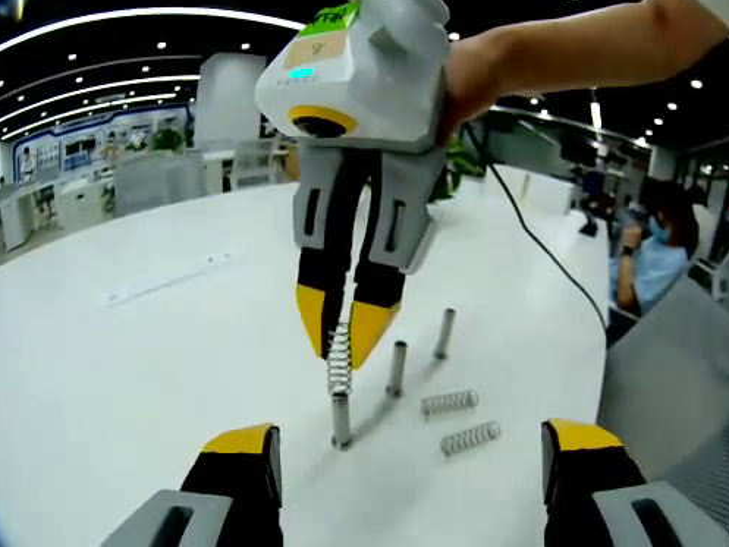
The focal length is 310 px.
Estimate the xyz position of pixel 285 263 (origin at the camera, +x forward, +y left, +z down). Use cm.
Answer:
(53.4, 13.9, -1.8)

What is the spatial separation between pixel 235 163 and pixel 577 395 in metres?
3.152

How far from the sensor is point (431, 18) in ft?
0.268

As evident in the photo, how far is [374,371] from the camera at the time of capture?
30.8 centimetres

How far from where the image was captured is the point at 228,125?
4.839 m

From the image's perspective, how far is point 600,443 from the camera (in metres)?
0.067

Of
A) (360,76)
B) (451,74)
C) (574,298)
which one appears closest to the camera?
(360,76)

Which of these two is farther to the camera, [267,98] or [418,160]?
[418,160]

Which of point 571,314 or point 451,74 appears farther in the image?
point 571,314

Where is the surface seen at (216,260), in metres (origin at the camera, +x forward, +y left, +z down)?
(0.530, 0.276, -0.025)

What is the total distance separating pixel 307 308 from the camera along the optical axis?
0.184 metres

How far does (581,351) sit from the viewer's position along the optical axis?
0.337 m

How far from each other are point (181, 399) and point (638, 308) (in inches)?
46.96

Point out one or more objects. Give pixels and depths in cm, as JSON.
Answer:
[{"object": "person", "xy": [651, 255], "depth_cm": 75.2}]

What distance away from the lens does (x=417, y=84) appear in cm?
10.5

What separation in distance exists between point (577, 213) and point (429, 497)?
5.517 ft

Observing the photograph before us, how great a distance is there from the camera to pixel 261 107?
0.111 metres

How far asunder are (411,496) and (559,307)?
41.0 cm
